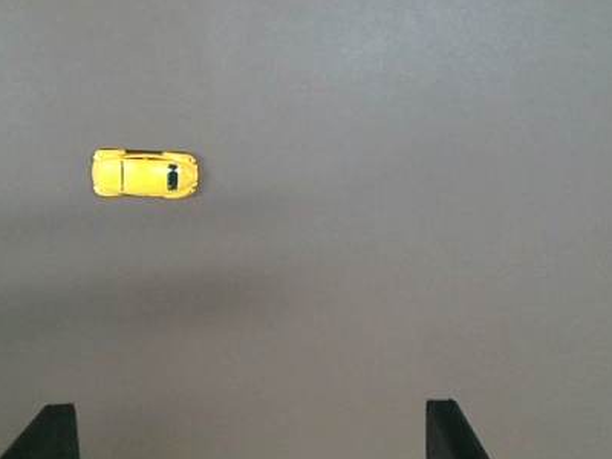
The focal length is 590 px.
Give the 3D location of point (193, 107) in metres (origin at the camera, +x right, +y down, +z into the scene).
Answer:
(-0.113, -0.123, 0.589)

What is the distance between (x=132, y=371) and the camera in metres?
0.65

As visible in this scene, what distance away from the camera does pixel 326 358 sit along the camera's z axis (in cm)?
64.5

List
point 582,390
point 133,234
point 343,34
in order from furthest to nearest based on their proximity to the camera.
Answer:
point 582,390, point 133,234, point 343,34

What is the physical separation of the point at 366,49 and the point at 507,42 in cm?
13.9

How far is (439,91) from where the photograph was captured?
58.7 cm

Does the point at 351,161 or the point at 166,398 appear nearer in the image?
the point at 351,161

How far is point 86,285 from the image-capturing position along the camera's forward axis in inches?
24.65

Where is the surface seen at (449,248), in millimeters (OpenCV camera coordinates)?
(148, 19, 621)

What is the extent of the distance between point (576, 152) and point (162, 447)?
542 millimetres

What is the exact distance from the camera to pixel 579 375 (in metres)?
0.65

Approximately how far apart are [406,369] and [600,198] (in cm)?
27.0

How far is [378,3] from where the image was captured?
56.9 centimetres

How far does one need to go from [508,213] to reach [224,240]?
0.29 meters

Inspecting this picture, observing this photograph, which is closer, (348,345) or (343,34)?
(343,34)

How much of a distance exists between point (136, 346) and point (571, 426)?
48.2 centimetres

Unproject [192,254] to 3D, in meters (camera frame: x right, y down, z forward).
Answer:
(-0.119, 0.026, 0.620)

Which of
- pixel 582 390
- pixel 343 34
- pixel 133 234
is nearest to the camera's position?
pixel 343 34

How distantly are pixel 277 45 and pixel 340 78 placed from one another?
0.07 metres

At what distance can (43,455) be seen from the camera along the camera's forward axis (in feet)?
0.45

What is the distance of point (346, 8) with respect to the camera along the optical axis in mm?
569

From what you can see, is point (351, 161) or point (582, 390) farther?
point (582, 390)

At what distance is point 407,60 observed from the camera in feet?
1.91
